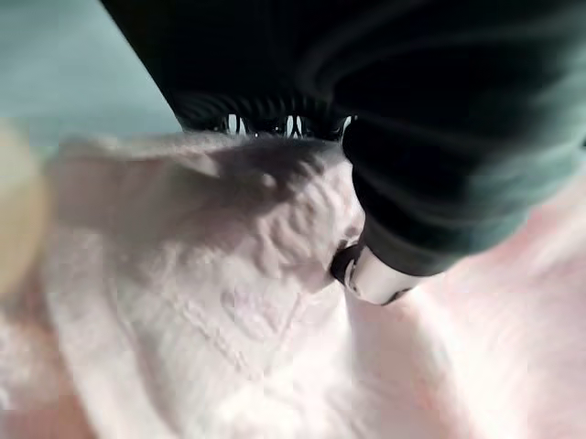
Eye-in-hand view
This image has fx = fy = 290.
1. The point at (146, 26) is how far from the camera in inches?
around 2.9 inches
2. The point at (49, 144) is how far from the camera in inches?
around 7.5 inches
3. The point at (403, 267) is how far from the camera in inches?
around 3.7 inches
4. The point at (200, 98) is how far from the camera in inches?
around 3.8 inches
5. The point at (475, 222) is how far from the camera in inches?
around 2.7 inches
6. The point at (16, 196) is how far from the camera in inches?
around 7.8 inches
